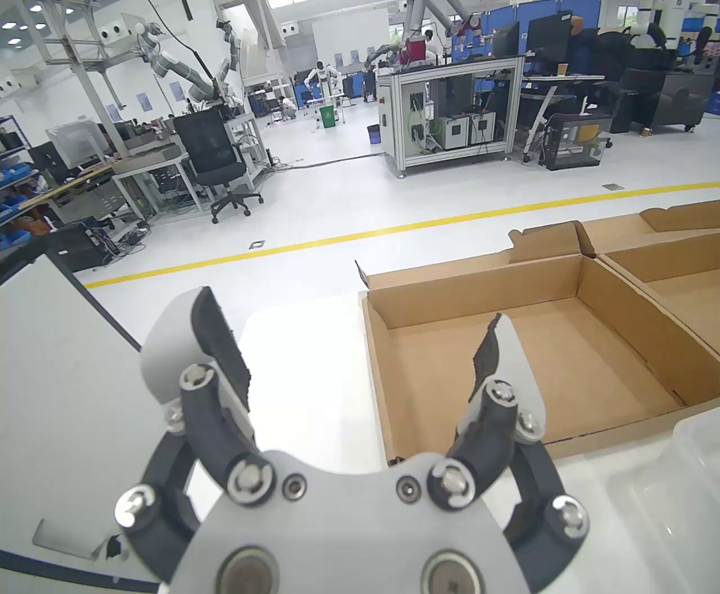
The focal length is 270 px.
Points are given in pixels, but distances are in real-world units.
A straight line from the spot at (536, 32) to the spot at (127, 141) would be 4.69 m long.
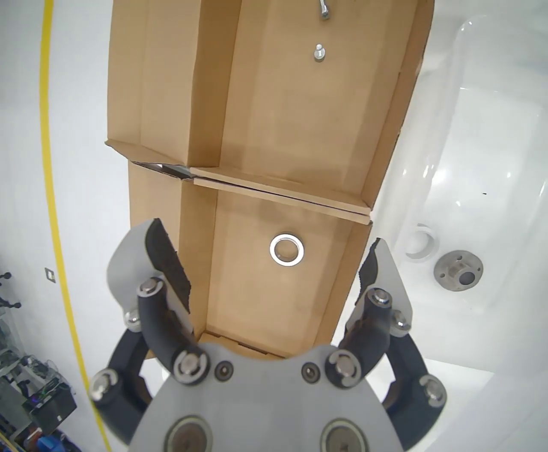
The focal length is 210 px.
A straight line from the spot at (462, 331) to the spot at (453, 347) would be 0.03 m long.
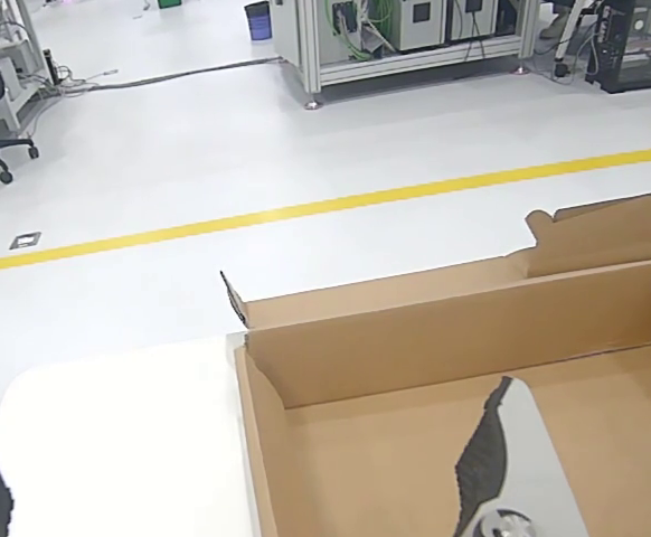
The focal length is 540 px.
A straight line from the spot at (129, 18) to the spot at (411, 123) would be 3.85 m long.
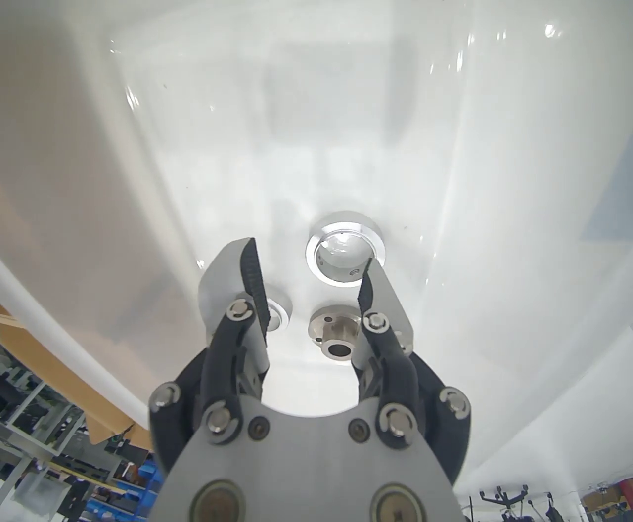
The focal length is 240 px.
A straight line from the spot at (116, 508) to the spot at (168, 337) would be 5.71 m long.
